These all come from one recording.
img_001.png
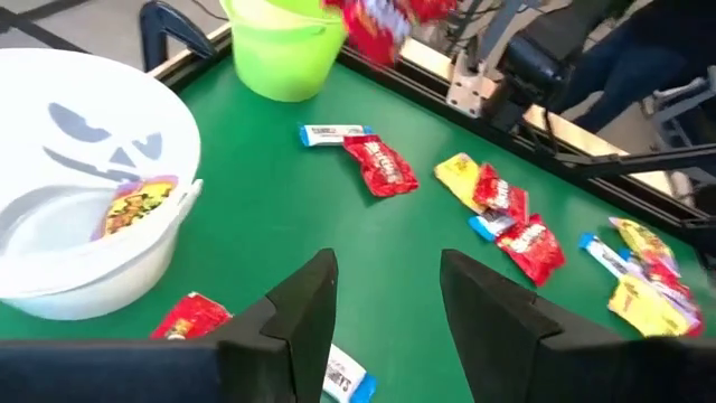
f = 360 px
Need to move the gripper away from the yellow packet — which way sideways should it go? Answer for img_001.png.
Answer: Right
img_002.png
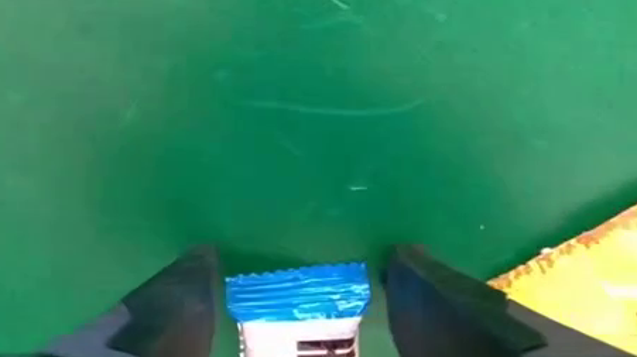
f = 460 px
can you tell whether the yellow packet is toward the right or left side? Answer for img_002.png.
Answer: Right
